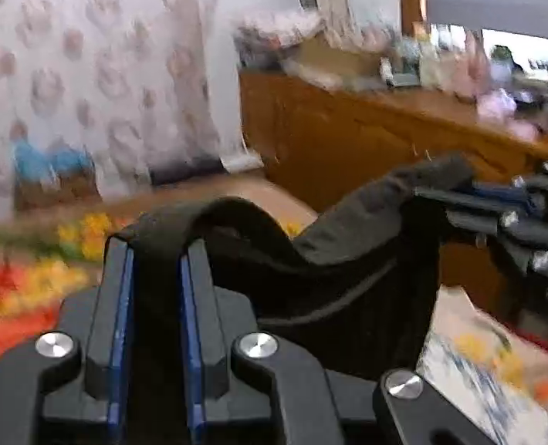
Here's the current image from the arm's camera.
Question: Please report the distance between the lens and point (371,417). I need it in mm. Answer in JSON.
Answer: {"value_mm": 79}

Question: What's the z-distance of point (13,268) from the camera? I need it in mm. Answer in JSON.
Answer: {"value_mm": 1086}

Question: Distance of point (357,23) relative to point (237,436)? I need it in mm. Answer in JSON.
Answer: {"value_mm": 2212}

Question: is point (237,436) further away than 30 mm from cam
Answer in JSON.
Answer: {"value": true}

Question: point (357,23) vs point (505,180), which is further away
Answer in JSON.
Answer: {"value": "point (357,23)"}

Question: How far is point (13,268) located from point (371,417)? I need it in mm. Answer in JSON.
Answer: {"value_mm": 1215}

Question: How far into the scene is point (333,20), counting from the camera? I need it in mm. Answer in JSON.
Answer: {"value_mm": 2039}

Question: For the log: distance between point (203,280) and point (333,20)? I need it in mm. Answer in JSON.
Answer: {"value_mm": 2164}

